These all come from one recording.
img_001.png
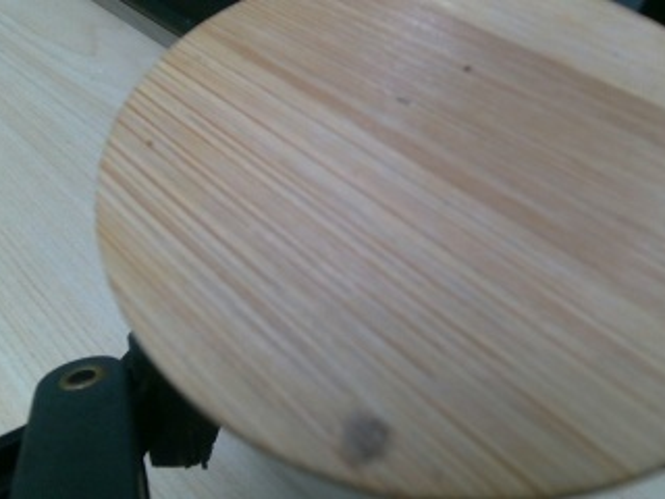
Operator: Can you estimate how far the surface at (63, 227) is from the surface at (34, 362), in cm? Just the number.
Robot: 4.8
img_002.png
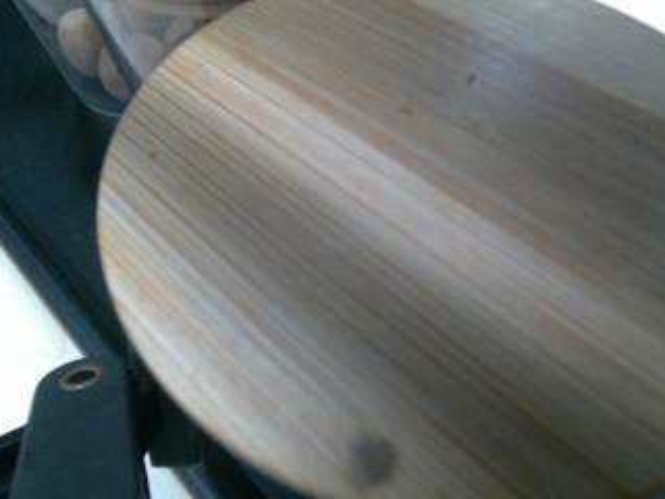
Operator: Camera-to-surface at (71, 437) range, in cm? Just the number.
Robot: 6.3
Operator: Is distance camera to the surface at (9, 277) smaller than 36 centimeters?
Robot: yes
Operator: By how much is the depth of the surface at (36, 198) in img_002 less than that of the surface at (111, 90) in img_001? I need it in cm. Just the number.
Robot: 4.3
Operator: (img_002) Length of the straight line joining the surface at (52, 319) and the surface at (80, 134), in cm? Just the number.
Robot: 7.1
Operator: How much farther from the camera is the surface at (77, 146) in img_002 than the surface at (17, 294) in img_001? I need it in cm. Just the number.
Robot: 2.3
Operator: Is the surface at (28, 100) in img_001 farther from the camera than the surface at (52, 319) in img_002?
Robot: yes
